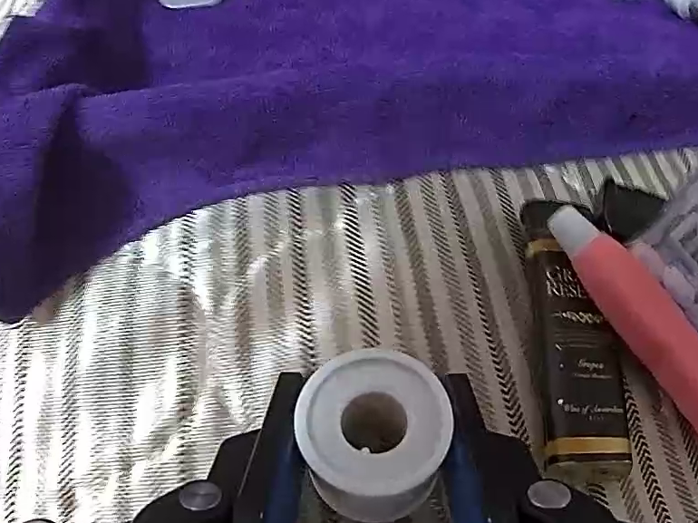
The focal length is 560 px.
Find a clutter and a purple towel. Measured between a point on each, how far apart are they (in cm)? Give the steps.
Clutter: pixel (372, 419), depth: about 10.4 cm
Purple towel: pixel (312, 103), depth: about 14.0 cm
Offset across the image: about 7.2 cm
Depth offset = 14.0 - 10.4 = 3.6 cm
Distance = sqrt(offset across the image^2 + depth offset^2) = sqrt(7.2^2 + 3.6^2) = 8.0 cm
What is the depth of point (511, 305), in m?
0.147
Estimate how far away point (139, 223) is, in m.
0.150
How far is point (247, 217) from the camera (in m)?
0.157
